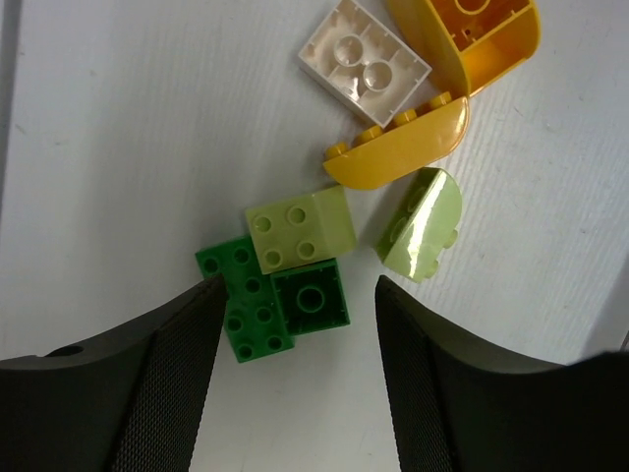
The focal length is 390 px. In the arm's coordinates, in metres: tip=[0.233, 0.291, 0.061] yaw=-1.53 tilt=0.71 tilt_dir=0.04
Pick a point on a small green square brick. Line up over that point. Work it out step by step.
Small green square brick: pixel (305, 230)
Where the gripper would land: (301, 267)
Error right in the picture ≈ 0.002 m
Error up in the picture ≈ 0.017 m
Picture right, in the arm's axes = (cos(yaw), sin(yaw)) = (cos(-1.53), sin(-1.53)) = (0.041, -0.999)
Picture up, in the arm's axes = (-sin(yaw), cos(yaw)) = (0.999, 0.041)
Move = error right × picture right + error up × picture up = 0.002 × (0.041, -0.999) + 0.017 × (0.999, 0.041) = (0.017, -0.001) m
Goal = tip + move = (0.233, 0.291) + (0.017, -0.001) = (0.250, 0.290) m
Distance to move = √(0.017² + (-0.001)²) = 0.017 m
Lined up before the move (within 0.02 m)? 0.017 < 0.02, so yes
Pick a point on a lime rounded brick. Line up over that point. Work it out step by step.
Lime rounded brick: pixel (420, 230)
Where the gripper would land: (301, 267)
Error right in the picture ≈ 0.051 m
Error up in the picture ≈ 0.019 m
Picture right, in the arm's axes = (cos(yaw), sin(yaw)) = (cos(-1.53), sin(-1.53)) = (0.041, -0.999)
Picture up, in the arm's axes = (-sin(yaw), cos(yaw)) = (0.999, 0.041)
Move = error right × picture right + error up × picture up = 0.051 × (0.041, -0.999) + 0.019 × (0.999, 0.041) = (0.021, -0.050) m
Goal = tip + move = (0.233, 0.291) + (0.021, -0.050) = (0.254, 0.241) m
Distance to move = √(0.021² + (-0.050)²) = 0.054 m
Lined up before the move (within 0.02 m)? 0.054 ≥ 0.02, so no
